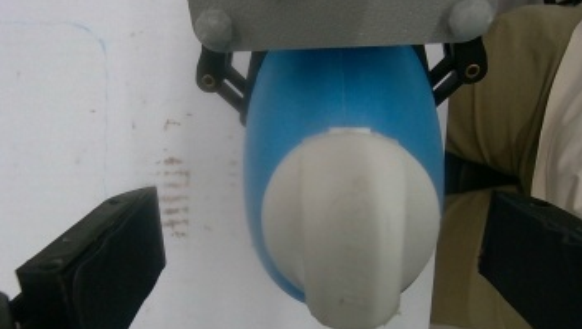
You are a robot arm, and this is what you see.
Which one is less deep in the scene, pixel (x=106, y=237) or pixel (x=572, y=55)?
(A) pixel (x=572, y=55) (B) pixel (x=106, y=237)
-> (B) pixel (x=106, y=237)
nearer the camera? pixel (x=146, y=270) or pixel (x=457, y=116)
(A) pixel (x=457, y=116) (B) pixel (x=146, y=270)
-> (B) pixel (x=146, y=270)
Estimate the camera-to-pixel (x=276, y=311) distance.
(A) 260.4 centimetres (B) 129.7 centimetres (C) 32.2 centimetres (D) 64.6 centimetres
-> (C) 32.2 centimetres
